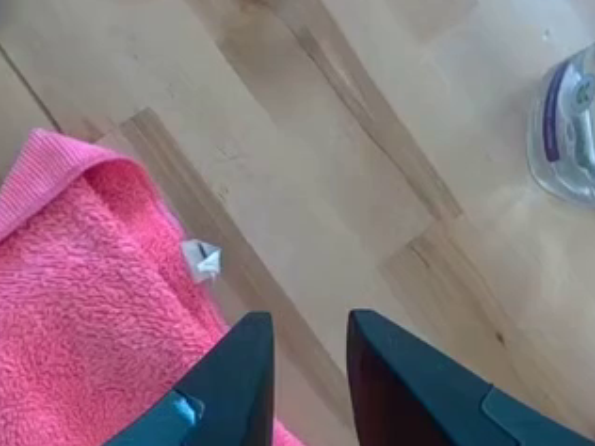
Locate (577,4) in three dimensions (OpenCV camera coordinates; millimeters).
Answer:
(155, -121, 350)

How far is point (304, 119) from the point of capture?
0.313 metres

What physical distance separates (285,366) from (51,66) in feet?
0.606

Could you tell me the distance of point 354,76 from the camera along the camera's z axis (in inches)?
12.60

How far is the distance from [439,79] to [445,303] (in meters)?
0.118

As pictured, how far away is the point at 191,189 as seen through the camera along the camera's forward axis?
298 mm

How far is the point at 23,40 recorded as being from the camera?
0.948ft

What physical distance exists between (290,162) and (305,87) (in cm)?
4.0

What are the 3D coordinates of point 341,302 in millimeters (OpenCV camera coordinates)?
(22, 40, 308)

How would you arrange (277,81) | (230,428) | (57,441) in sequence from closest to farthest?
(230,428), (57,441), (277,81)

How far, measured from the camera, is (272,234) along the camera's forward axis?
0.998 ft

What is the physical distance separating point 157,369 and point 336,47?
0.603 feet

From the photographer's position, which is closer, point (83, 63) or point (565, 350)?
point (83, 63)

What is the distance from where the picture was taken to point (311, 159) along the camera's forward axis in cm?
31.2

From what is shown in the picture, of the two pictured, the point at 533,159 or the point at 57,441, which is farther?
the point at 533,159

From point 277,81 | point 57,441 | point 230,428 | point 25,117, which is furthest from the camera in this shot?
point 277,81

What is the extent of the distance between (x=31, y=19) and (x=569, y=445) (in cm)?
30.2

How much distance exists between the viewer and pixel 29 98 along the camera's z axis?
287 mm

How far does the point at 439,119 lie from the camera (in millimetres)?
327

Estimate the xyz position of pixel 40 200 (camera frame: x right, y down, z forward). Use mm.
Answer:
(-110, -10, 256)

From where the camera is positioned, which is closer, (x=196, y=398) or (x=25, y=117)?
(x=196, y=398)

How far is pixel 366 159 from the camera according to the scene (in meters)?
0.317

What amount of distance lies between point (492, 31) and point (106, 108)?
0.209 metres
